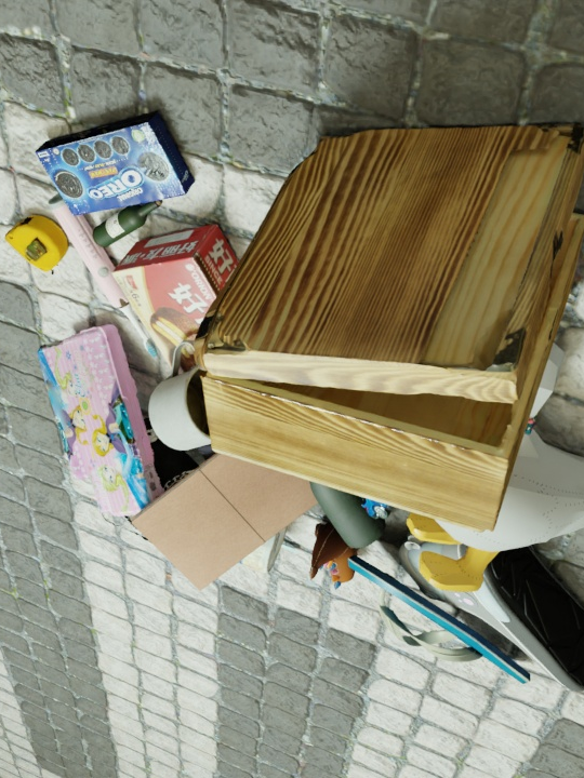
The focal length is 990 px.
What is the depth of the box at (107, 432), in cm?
122.1
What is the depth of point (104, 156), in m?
0.969
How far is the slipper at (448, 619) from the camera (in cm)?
121.8
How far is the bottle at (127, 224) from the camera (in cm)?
102.5
